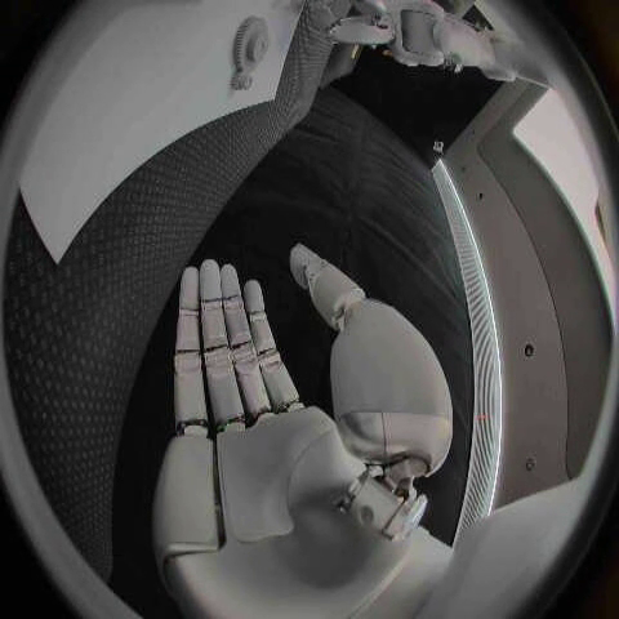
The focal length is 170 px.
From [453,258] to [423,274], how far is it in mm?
904

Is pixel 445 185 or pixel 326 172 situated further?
pixel 445 185

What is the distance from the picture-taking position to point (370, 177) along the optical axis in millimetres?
1288

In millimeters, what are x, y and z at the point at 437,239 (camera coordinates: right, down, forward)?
(1423, -602, 1489)

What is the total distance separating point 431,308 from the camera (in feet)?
3.586

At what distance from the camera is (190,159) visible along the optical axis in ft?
0.485

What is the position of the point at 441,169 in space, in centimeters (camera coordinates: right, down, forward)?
(235.9, -193.4, 207.6)

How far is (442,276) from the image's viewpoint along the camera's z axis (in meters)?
1.307

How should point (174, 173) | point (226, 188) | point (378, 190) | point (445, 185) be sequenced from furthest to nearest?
1. point (445, 185)
2. point (378, 190)
3. point (226, 188)
4. point (174, 173)

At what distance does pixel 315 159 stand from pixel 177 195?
1236 mm

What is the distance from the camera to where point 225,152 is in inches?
8.24

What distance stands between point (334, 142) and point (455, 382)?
189.8cm

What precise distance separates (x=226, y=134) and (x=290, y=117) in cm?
32.0

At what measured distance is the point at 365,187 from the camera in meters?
1.202

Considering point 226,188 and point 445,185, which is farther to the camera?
point 445,185

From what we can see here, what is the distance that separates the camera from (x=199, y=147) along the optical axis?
0.152 meters

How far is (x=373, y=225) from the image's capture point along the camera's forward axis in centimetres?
109.2

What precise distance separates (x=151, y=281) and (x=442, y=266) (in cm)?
196.8

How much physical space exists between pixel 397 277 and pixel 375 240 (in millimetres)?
243

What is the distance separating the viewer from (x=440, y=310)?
3.754 feet

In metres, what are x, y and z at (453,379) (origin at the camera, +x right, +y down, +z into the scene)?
(1.130, 0.430, 0.999)

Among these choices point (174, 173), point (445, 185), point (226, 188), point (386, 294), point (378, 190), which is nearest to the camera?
point (174, 173)
